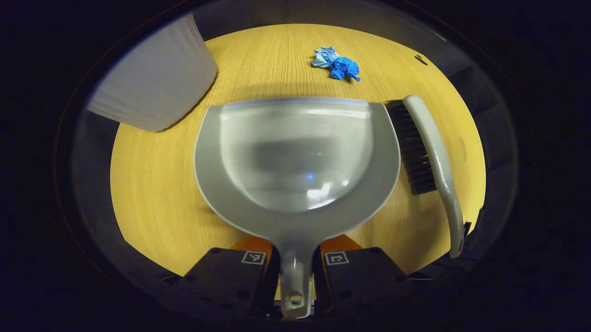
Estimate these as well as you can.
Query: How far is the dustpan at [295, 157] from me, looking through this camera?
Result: around 148mm
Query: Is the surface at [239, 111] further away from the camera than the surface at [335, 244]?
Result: yes
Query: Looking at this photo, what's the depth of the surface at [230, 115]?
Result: around 146mm
